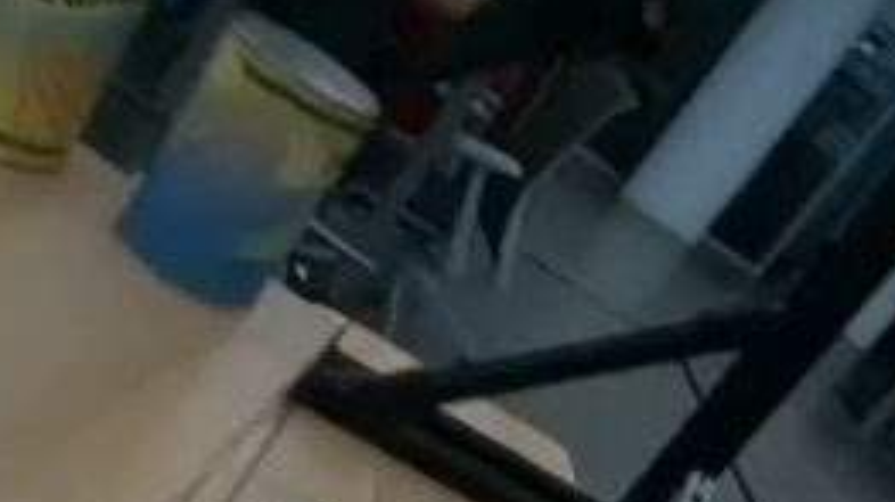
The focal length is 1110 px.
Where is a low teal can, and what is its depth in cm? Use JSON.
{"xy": [271, 124], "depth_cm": 41.0}
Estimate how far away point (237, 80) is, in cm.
40.8
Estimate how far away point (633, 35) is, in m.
0.387
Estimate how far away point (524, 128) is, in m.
3.191
